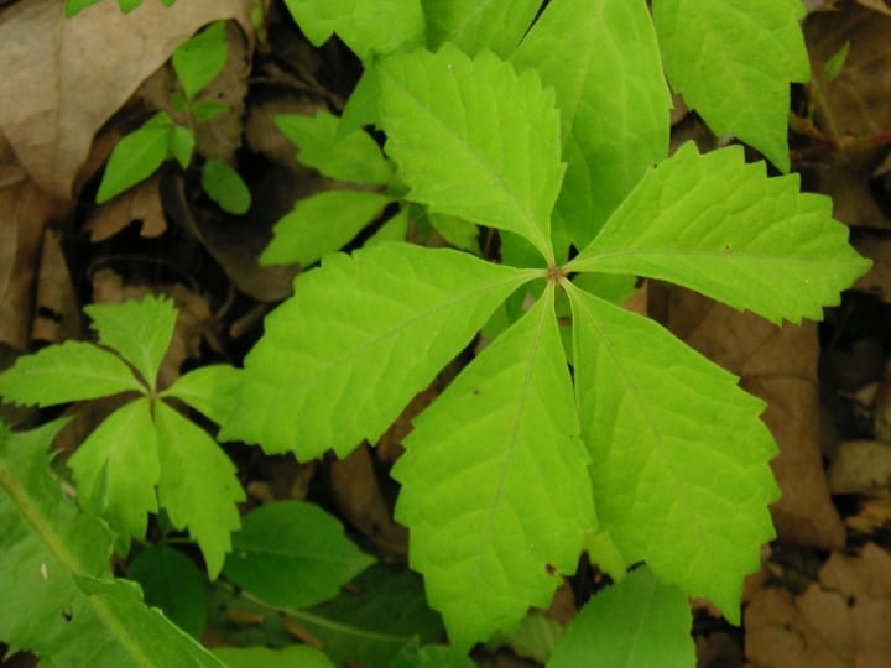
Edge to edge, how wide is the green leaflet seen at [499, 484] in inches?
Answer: ~1.8 inches
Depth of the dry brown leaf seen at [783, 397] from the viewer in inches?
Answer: ~15.1 inches
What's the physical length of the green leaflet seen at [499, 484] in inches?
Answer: ~3.4 inches
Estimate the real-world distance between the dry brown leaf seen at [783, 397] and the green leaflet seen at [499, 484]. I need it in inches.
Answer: ~5.0 inches
